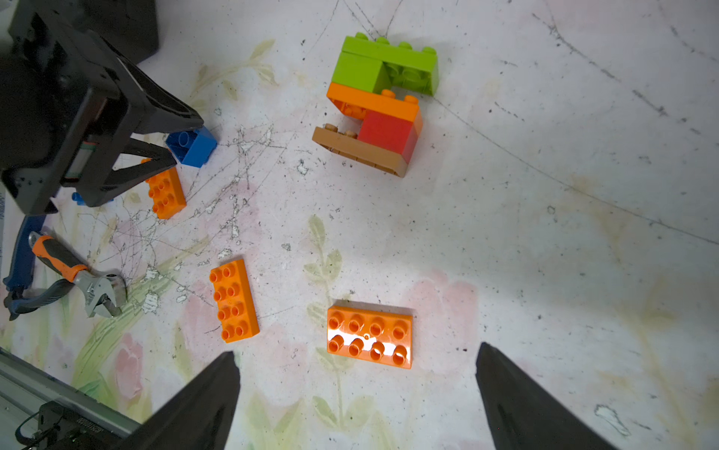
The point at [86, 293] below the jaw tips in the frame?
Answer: no
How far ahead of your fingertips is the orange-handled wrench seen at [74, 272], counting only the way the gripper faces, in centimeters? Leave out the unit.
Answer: 17.9
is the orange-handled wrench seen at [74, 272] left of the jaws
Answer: yes
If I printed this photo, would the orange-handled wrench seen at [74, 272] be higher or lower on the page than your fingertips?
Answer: higher
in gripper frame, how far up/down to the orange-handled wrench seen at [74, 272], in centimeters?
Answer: down 10.0
